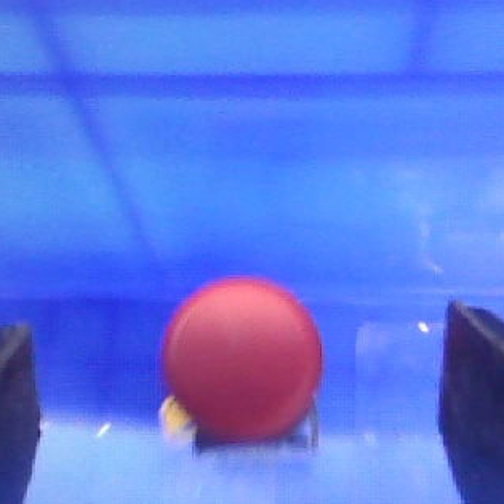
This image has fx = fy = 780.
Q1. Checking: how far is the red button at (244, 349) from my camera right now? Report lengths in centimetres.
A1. The depth is 18.2 cm.

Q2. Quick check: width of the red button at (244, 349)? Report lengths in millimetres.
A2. 36 mm or so.

